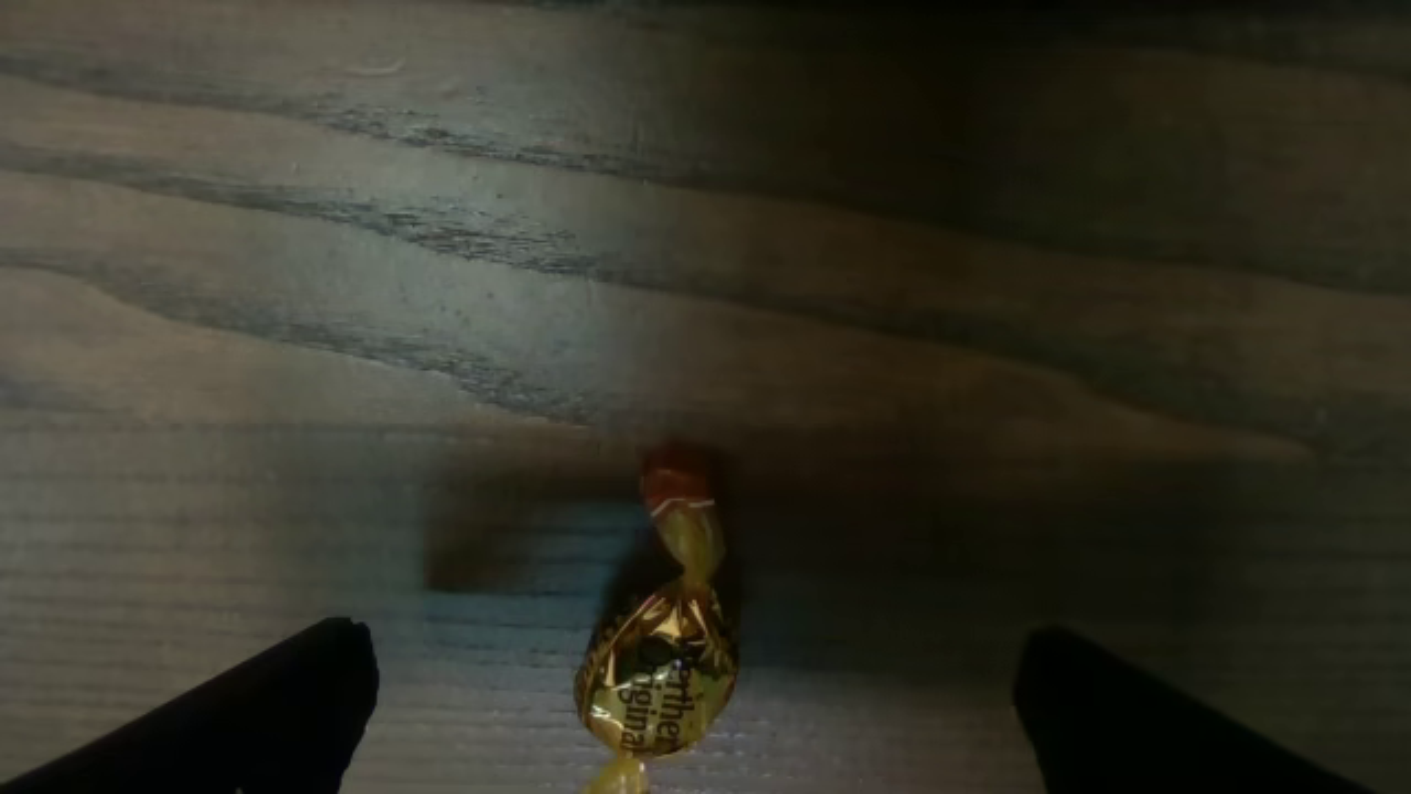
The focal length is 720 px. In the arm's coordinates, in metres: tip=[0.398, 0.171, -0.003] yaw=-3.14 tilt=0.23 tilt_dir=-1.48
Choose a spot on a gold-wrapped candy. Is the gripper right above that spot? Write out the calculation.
Gold-wrapped candy: at (660, 658)
Where the gripper would land: (703, 625)
Offset right in the image ≈ -0.005 m
Offset up in the image ≈ -0.003 m
Image right, in the arm's axes = (cos(yaw), sin(yaw)) = (cos(-3.14), sin(-3.14)) = (-1.000, -0.002)
Image up, in the arm's axes = (-sin(yaw), cos(yaw)) = (0.002, -1.000)
Move = offset right × image right + offset up × image up = -0.005 × (-1.000, -0.002) + (-0.003) × (0.002, -1.000) = (0.005, 0.003) m
Target = tip + move = (0.398, 0.171) + (0.005, 0.003) = (0.403, 0.174) m
Length of the move = √(0.005² + 0.003²) = 0.006 m
Lined up (within 0.02 m)? 0.006 < 0.02, so yes
